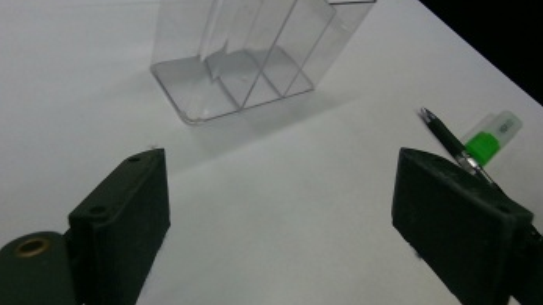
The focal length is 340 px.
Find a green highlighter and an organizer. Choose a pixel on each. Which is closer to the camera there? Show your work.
Green highlighter: pixel (490, 138), depth ≈ 31.5 cm
Organizer: pixel (260, 16), depth ≈ 16.8 cm
Depths: 16.8 < 31.5
Closer to the camera: organizer
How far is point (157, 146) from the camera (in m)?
0.199
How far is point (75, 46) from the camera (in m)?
0.224
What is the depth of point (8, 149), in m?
0.167
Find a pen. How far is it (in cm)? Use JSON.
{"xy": [438, 127], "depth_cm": 30.9}
